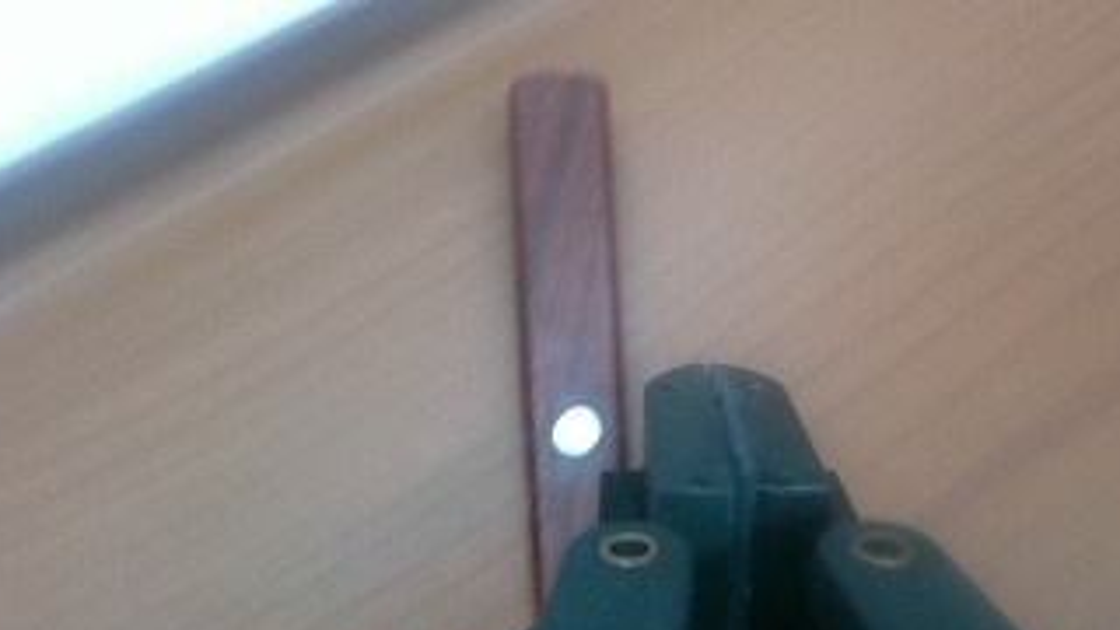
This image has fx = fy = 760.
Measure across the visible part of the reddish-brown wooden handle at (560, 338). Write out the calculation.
Physical span ~ 1.3 cm
Edge pixels: (524, 340), (619, 336)
Span in pixels = sqrt((619 - 524)**2 + (340 - 336)**2) = 95 px
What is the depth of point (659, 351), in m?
0.126
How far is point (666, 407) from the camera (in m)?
0.096
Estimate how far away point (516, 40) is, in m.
0.138
